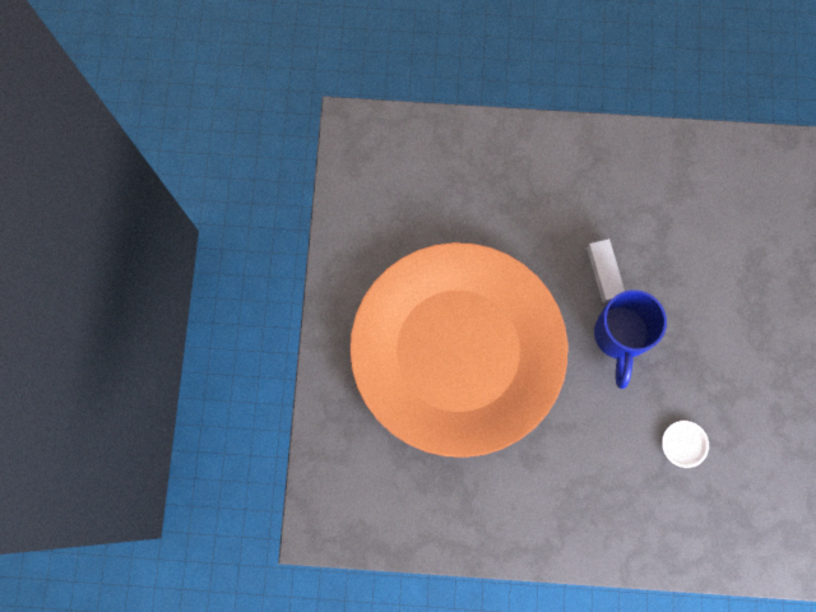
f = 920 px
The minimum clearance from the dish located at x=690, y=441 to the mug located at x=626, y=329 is 8 centimeters.
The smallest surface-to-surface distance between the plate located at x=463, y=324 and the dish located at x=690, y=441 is 13 centimeters.
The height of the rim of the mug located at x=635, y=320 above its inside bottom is 7 centimeters.
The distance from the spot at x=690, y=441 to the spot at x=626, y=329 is 15 centimeters.
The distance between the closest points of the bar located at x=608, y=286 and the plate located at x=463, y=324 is 6 centimeters.
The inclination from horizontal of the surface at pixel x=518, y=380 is 15 degrees.
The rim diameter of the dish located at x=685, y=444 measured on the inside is 5 centimeters.
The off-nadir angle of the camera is 13 degrees.
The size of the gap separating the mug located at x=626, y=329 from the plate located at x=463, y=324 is 4 centimeters.
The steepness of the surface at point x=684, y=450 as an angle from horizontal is 0 degrees.
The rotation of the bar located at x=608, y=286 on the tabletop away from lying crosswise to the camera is 77 degrees.
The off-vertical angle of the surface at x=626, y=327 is 90 degrees.
